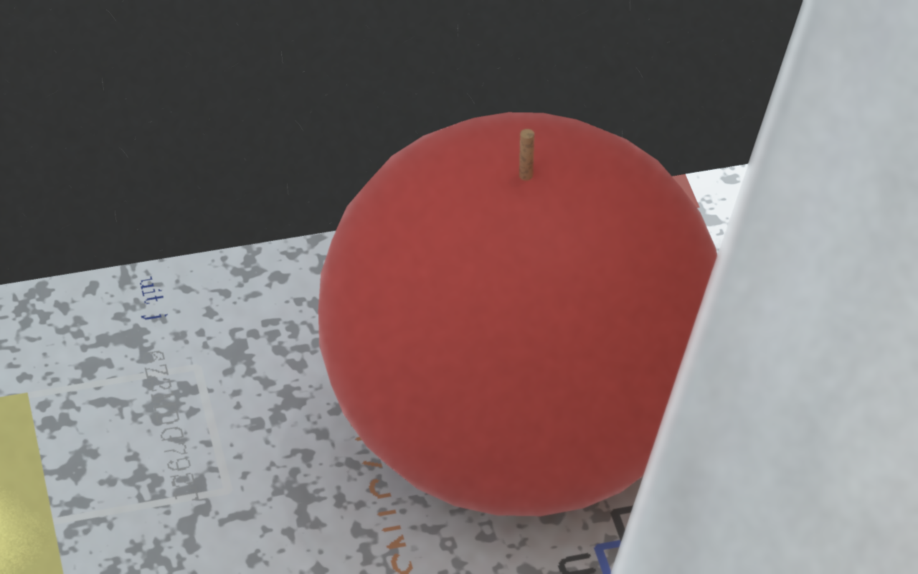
Compute the depth of point (439, 142) in camera coordinates. (in millimeters) Maybe 579 mm.
Please tell me the depth of point (445, 288) as seen from the camera. (in millimeters) The depth is 556 mm.
Point (48, 59) is further than point (824, 109) by how much? (in millimeters) Point (48, 59) is farther by 775 mm.
